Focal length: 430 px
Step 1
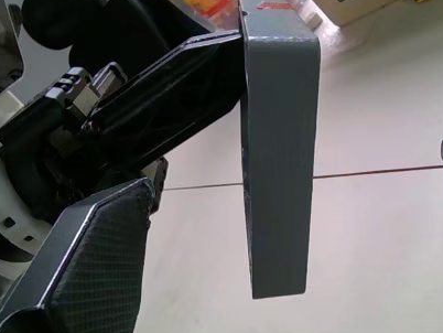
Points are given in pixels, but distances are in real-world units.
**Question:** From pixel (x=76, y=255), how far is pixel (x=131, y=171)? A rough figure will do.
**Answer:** Around 3 inches.

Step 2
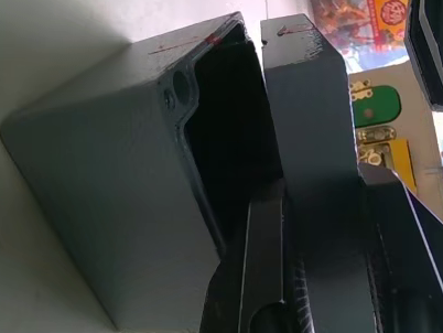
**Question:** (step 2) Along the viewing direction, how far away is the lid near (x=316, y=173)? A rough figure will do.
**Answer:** Around 3 inches.

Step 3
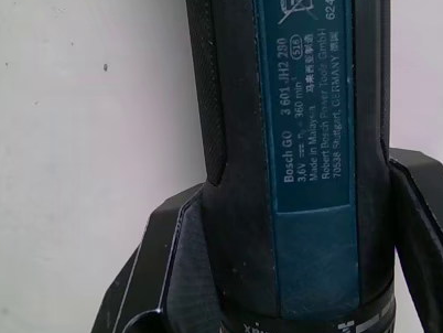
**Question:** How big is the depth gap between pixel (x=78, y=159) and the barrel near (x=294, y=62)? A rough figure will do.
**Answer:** Around 2 inches.

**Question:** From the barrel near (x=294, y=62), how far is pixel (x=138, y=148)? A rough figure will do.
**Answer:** Around 2 inches.

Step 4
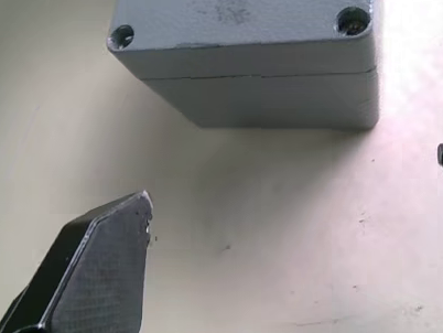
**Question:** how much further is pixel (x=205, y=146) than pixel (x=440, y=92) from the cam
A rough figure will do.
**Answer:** Around 1 inch.

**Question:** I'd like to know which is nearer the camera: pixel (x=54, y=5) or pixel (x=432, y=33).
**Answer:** Pixel (x=432, y=33).

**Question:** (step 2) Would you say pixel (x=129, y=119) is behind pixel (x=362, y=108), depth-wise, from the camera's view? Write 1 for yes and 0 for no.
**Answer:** 0

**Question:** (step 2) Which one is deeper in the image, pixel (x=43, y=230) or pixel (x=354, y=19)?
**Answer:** Pixel (x=354, y=19).

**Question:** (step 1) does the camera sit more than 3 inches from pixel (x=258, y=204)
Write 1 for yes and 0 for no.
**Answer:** 1

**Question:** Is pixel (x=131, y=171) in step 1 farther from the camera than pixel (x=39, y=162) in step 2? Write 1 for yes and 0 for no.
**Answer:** 1

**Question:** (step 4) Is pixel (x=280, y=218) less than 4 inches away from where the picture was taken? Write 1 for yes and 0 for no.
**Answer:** 0

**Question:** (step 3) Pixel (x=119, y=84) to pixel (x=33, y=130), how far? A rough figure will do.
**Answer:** Around 1 inch.

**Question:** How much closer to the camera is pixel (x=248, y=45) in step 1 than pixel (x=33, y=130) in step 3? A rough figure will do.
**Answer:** 1 inch.

